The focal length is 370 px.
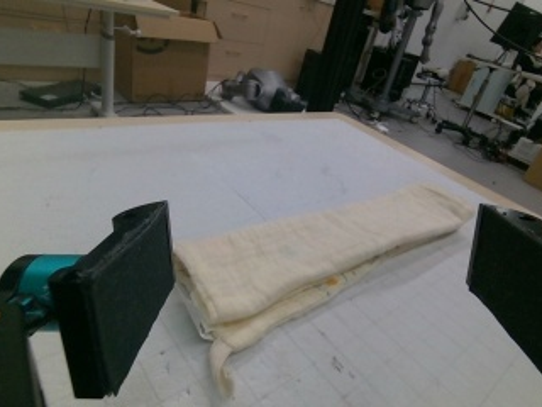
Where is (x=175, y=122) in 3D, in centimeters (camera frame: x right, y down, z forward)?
(-12.5, -10.6, 48.9)

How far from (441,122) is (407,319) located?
3.600m

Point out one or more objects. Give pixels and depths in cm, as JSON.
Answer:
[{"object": "cloth", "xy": [307, 255], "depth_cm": 25.7}]

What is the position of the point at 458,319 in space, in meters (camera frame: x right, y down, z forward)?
(0.136, 0.084, 0.260)

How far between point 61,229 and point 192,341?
126 mm

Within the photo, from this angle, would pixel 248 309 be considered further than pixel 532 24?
No

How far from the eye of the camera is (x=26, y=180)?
29.2cm

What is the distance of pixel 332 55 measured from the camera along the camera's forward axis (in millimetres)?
1474

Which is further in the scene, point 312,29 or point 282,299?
point 312,29

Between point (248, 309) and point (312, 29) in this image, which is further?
point (312, 29)

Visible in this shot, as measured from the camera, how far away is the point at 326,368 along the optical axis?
7.98 inches

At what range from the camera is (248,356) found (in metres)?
0.199

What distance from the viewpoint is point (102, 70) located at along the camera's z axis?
1796mm

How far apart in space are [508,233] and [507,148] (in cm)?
367.1

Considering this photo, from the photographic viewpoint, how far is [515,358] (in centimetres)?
23.9

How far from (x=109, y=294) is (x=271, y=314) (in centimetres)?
16.4

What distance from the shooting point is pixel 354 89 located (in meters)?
3.834

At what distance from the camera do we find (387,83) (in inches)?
138.82
